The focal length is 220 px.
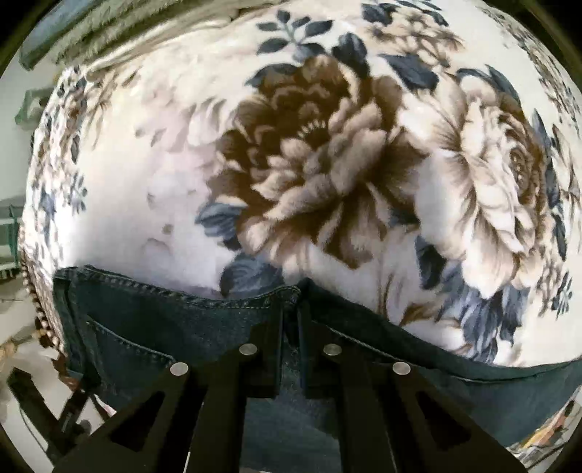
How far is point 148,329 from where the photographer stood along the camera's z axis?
0.15m

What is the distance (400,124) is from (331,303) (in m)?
0.13

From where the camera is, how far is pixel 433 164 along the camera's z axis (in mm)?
115

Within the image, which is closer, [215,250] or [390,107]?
[390,107]

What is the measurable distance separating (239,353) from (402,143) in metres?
0.14

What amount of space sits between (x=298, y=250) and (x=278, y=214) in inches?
1.04

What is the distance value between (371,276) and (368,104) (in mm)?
113

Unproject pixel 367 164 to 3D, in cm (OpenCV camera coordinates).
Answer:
(5.0, -5.2, 12.6)

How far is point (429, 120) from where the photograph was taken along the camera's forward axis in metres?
0.11

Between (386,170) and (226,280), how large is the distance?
5.22 inches

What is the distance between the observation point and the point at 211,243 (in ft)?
0.53

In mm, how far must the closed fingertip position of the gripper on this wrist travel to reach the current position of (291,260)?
33

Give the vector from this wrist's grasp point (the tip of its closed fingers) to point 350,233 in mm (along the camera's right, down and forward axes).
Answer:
(38, -45, 7)

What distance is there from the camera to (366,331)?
0.12 metres

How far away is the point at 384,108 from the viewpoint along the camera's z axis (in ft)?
0.38

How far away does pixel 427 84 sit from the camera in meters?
0.11

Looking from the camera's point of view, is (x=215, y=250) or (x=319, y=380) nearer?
(x=319, y=380)

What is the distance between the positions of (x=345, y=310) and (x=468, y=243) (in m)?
0.10

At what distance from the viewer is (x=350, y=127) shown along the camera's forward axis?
0.12 meters

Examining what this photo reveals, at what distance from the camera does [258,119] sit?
5.41 inches

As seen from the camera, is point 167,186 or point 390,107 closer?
point 390,107

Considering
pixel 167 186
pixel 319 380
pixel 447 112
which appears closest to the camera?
pixel 319 380

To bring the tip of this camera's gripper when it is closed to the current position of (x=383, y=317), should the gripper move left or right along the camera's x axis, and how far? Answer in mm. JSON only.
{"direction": "right", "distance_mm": 62}

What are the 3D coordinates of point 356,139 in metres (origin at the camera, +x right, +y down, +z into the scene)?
(0.043, -0.068, 0.125)

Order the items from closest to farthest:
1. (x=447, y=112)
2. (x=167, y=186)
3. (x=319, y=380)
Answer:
(x=319, y=380) < (x=447, y=112) < (x=167, y=186)

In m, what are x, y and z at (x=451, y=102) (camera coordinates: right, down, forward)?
(0.119, -0.105, 0.104)

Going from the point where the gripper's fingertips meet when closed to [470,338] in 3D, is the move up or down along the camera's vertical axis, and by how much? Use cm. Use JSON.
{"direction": "down", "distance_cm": 3.5}
